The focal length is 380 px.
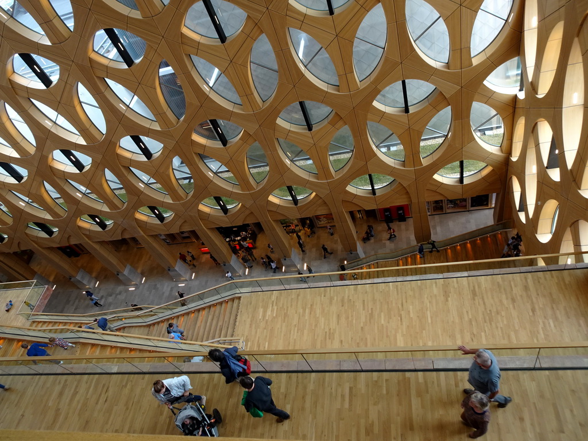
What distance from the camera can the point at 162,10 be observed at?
14117mm

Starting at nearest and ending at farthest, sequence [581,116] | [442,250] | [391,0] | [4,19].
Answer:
[581,116] → [391,0] → [4,19] → [442,250]

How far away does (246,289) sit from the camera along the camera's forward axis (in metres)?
15.7

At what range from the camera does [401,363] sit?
7914 millimetres

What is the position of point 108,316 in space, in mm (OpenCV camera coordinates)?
(-9856, 5089, 20406)

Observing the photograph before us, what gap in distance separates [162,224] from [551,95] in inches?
840

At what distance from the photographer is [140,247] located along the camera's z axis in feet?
99.9

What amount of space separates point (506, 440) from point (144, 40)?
1670 cm

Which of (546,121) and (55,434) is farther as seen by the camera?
(546,121)

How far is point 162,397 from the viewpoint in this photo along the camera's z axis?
7758mm

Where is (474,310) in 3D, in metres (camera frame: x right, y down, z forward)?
(5.40, 2.70, 11.51)

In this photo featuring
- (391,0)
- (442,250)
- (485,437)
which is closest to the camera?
(485,437)

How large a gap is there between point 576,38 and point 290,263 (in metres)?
18.4

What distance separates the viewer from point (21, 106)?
18.5 meters

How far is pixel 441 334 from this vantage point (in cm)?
1130

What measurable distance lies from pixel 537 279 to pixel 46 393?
569 inches

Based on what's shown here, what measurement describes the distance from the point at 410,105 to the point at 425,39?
291 cm

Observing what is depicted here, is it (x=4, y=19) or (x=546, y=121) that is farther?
(x=4, y=19)

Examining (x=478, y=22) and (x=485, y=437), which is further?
(x=478, y=22)

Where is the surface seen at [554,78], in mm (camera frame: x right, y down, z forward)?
(7556, -4124, 11125)

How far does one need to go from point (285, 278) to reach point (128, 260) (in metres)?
19.7

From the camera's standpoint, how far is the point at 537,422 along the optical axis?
21.6ft

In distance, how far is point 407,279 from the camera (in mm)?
13156
